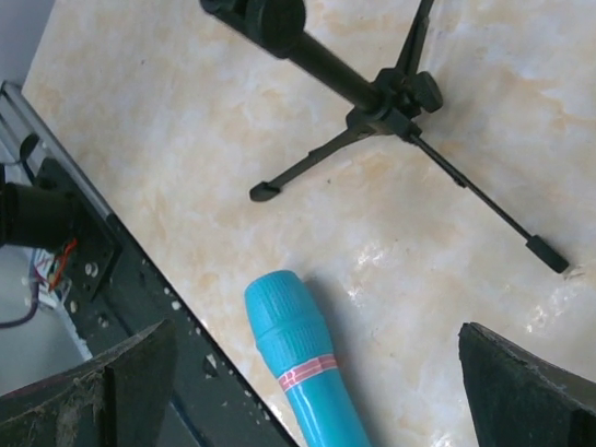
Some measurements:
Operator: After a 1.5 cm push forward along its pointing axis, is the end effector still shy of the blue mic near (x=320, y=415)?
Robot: Yes
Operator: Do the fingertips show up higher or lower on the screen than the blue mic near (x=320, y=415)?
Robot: Higher
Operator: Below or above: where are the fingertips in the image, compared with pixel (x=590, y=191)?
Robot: Below
